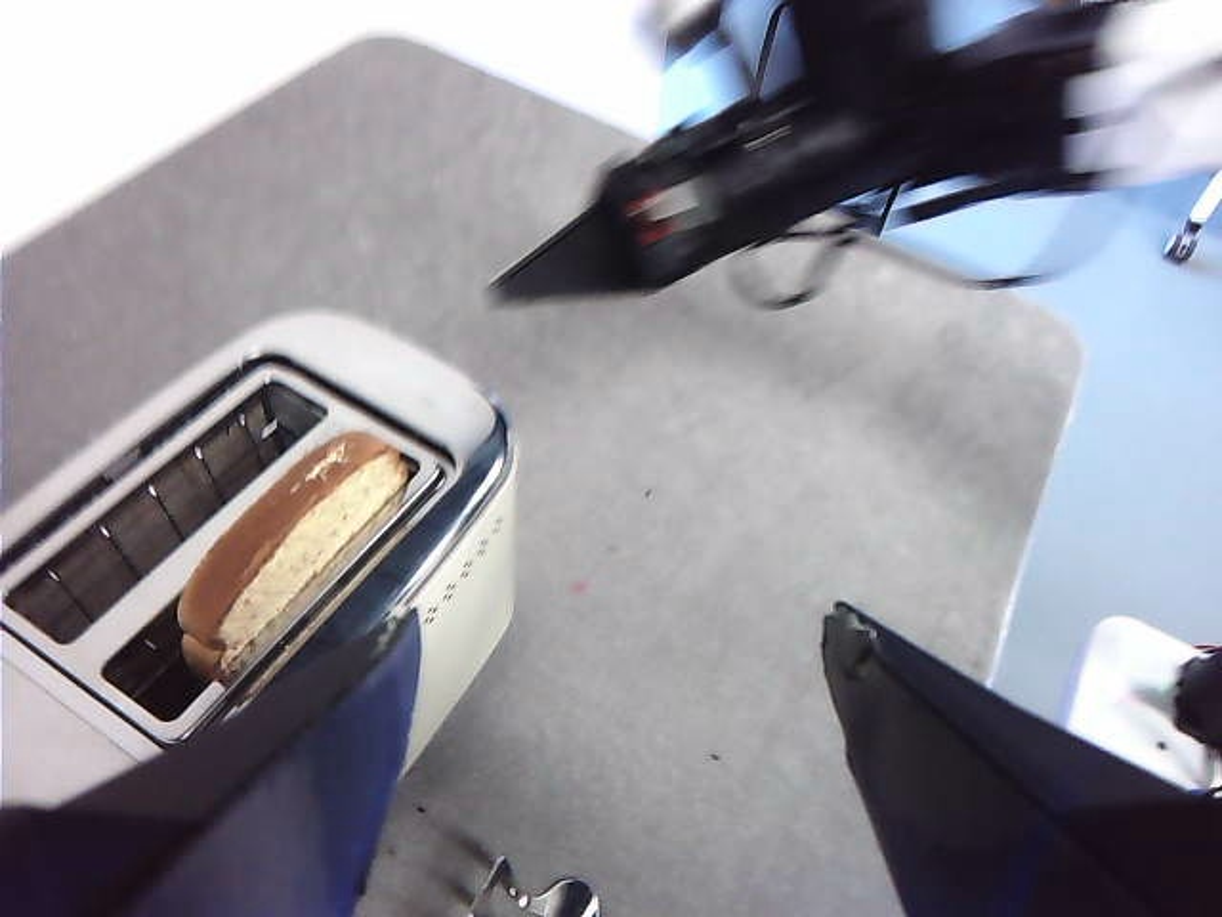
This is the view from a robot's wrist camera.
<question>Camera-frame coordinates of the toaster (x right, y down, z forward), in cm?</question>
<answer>-22.1, 3.4, 37.2</answer>
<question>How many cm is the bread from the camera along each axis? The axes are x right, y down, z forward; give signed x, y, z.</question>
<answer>-10.6, 1.0, 32.9</answer>
